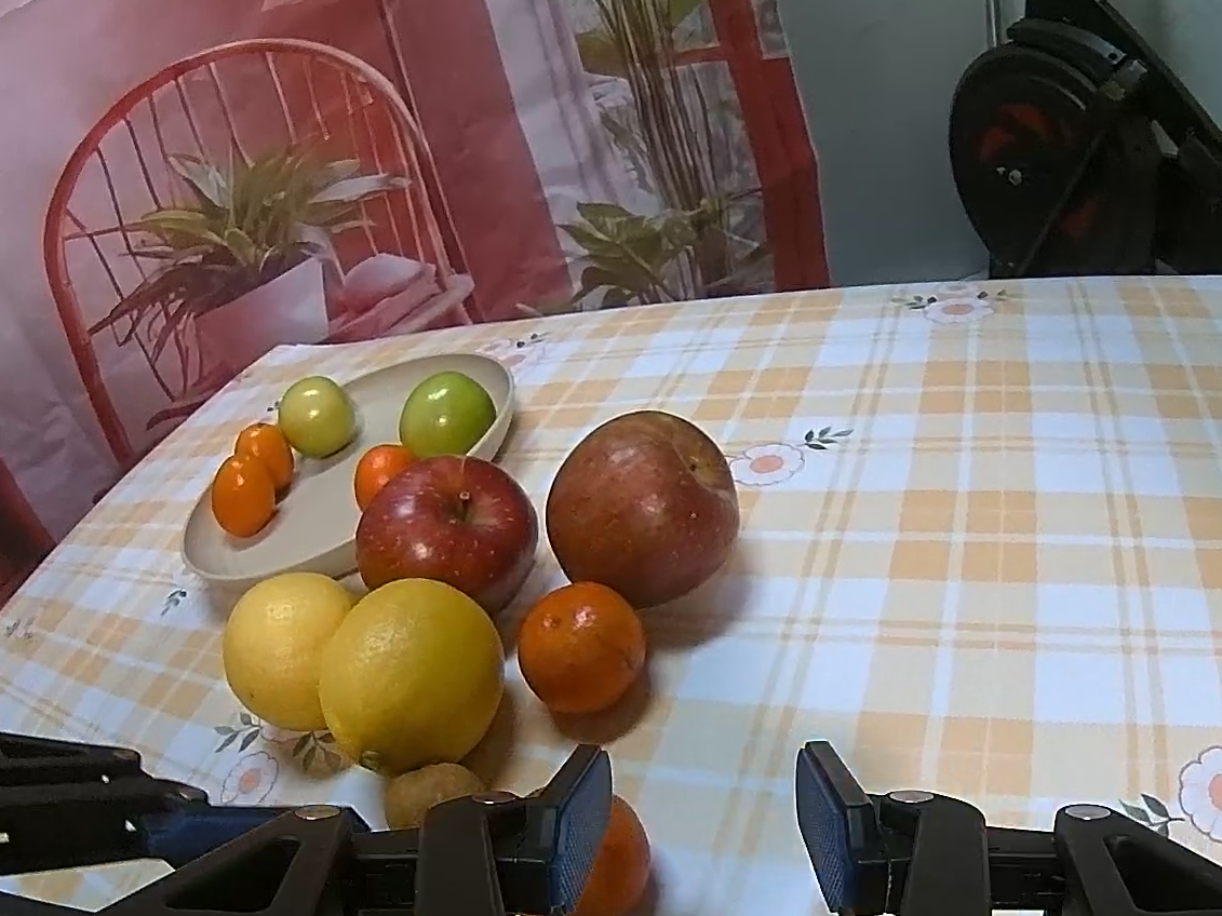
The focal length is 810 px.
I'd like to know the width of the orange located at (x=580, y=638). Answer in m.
0.038 metres
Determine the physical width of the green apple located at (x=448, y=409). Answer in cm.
4.4 centimetres
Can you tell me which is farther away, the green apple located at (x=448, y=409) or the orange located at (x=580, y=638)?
the green apple
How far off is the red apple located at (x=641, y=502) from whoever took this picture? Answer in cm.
24.6 centimetres
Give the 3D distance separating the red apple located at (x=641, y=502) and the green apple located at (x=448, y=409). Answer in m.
0.156 metres
